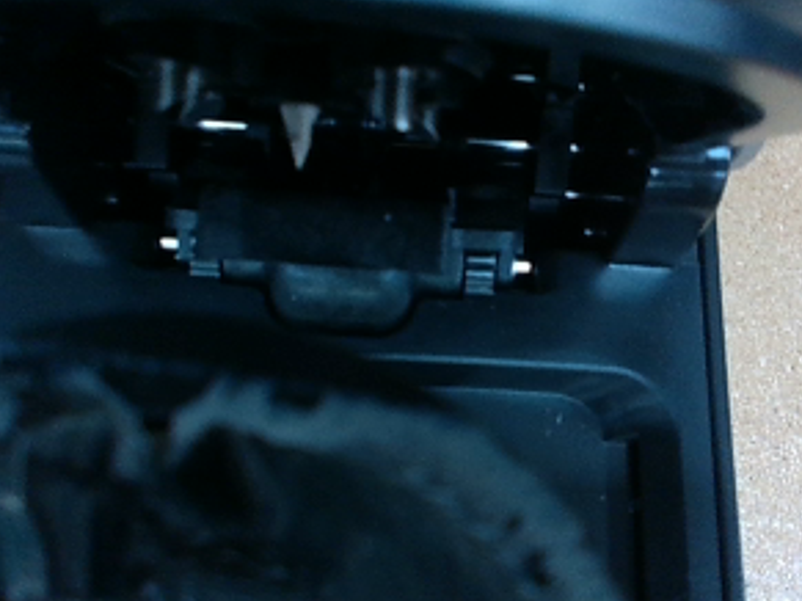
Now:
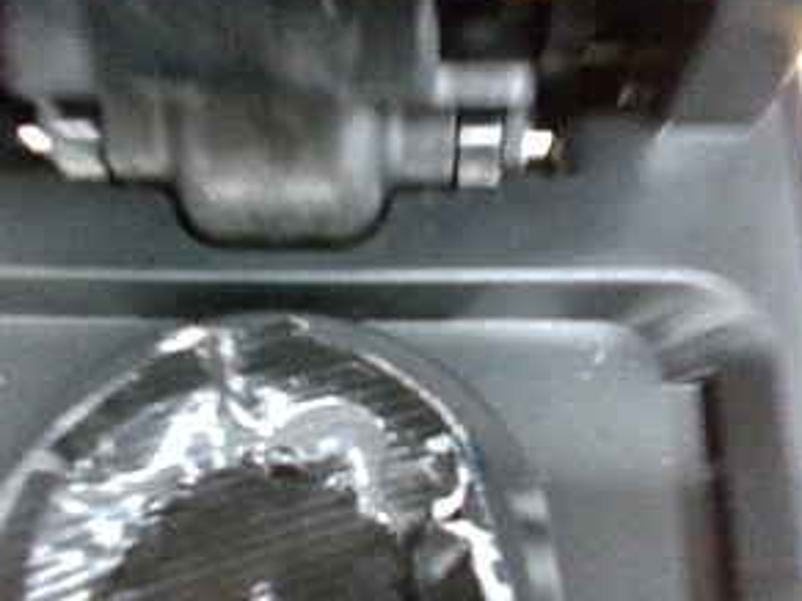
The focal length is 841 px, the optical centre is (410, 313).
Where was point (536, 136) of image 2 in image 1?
[520, 264]
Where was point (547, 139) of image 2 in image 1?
[528, 265]
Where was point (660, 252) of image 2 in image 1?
[602, 352]
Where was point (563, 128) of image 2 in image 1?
[540, 259]
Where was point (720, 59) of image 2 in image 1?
[647, 227]
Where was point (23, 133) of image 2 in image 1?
[163, 241]
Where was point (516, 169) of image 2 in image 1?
[506, 283]
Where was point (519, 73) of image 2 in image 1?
[509, 229]
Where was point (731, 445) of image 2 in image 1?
[644, 490]
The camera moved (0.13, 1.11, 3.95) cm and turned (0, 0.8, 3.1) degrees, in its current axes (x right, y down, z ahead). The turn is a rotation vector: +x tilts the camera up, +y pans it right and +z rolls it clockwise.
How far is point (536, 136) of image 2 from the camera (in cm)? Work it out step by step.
Same point in image 1: (520, 264)
Lens distortion: small
With the camera's turn undone = (520, 264) rotated by (0, -0.8, -3.1) degrees = (505, 259)
Disparity in y = 259 - 136 = 123 px
Pixels from centre = 259 - 313 = -54 px
Depth = (focal length · move down - pixels from centre · move ahead) / disparity = (841 · 1.11 - (-54) · 3.95) / 123 = (933.51 - (-213.3)) / 123 = 1146.81 / 123 = 9.3 cm
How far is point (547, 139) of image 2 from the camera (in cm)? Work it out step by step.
Same point in image 1: (528, 265)
Lens distortion: small
With the camera's turn undone = (528, 265) rotated by (0, -0.8, -3.1) degrees = (513, 259)
Disparity in y = 259 - 139 = 120 px
Pixels from centre = 259 - 313 = -54 px
Depth = (focal length · move down - pixels from centre · move ahead) / disparity = (841 · 1.11 - (-54) · 3.95) / 120 = (933.51 - (-213.3)) / 120 = 1146.81 / 120 = 9.6 cm
